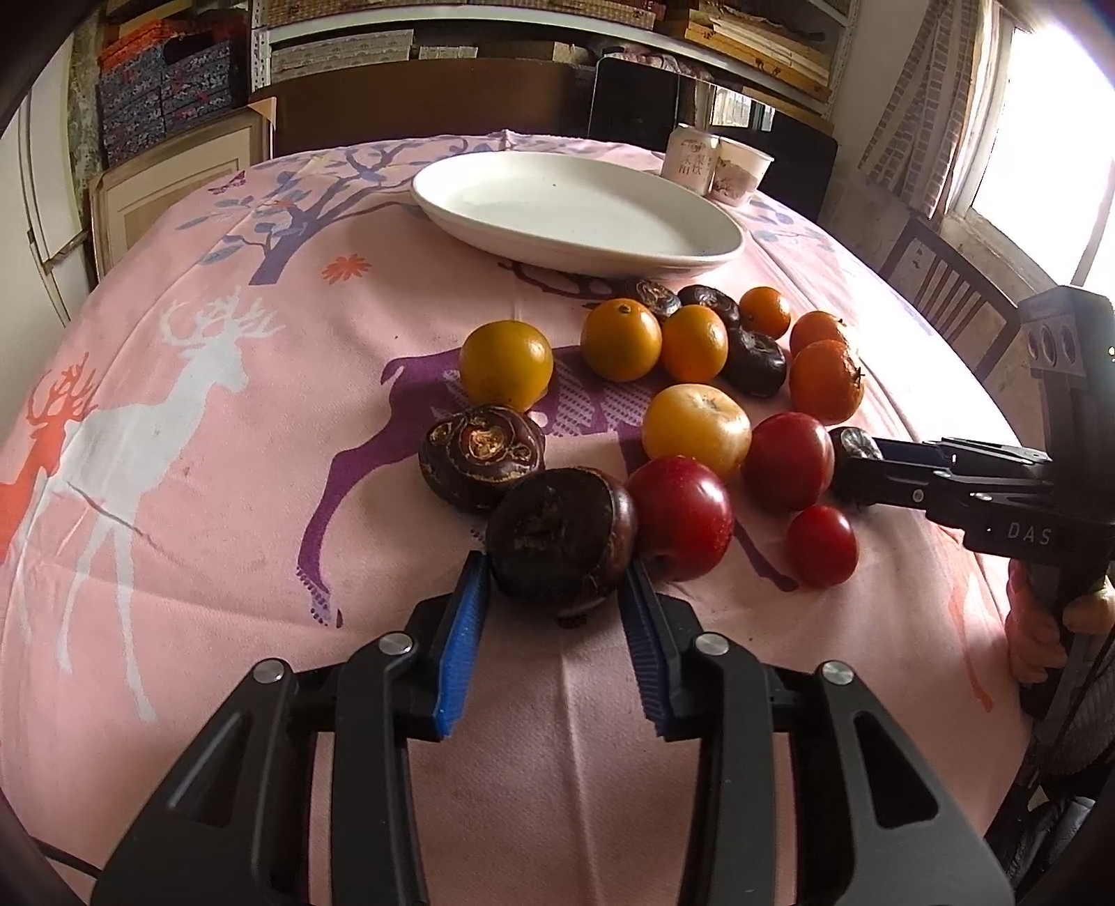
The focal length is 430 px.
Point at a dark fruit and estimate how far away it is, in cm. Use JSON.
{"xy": [481, 451], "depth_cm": 13.7}
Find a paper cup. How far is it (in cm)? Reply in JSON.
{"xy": [741, 168], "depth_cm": 39.9}
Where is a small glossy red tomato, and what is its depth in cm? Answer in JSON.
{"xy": [822, 542], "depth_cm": 12.9}
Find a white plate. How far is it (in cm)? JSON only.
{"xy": [559, 212], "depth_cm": 31.0}
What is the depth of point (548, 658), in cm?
11.6
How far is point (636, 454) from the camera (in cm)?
17.1
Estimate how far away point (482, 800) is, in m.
0.086
